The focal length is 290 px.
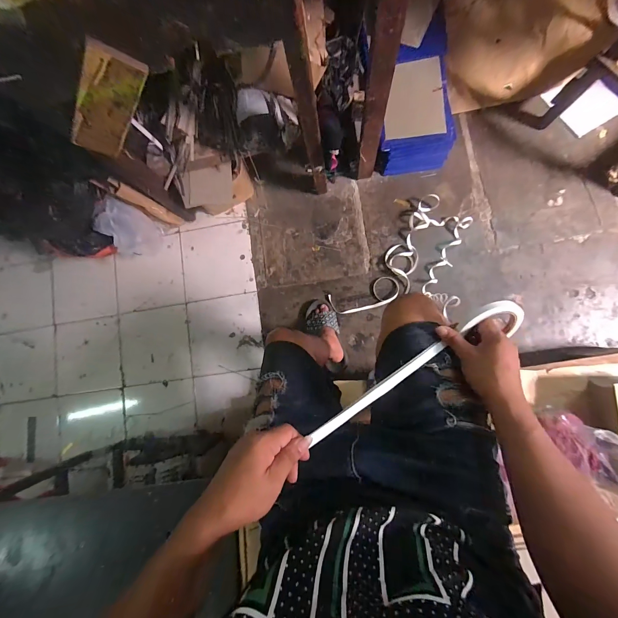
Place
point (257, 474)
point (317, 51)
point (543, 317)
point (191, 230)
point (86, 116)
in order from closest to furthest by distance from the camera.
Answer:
point (257, 474) → point (86, 116) → point (317, 51) → point (543, 317) → point (191, 230)

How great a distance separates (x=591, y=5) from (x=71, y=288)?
223.8 centimetres

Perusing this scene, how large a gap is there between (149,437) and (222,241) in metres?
0.817

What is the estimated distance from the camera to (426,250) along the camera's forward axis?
1043 millimetres

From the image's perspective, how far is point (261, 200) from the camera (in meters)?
1.163

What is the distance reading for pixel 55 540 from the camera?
62.0 centimetres

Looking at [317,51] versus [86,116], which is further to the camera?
[317,51]

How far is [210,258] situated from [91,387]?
701mm

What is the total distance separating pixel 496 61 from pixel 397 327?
50.00 inches

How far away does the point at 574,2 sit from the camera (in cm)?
103.0

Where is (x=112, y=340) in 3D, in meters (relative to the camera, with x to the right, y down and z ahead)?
(-0.794, 0.128, 1.166)

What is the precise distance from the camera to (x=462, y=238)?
1.026m

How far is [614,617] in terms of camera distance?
0.257 m

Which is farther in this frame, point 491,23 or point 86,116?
point 491,23

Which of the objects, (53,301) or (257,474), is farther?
(53,301)

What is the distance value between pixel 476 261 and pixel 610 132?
0.638 m

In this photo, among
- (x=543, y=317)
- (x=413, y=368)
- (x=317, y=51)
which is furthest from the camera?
(x=543, y=317)

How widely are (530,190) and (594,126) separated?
0.991ft

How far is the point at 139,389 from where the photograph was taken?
3.795 feet

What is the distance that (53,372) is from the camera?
45.76 inches

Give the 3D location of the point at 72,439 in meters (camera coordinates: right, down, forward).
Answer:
(-0.962, 0.532, 1.172)

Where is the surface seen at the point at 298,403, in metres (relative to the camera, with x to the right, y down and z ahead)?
(-0.018, 0.172, 0.523)

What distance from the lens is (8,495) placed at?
0.922 meters
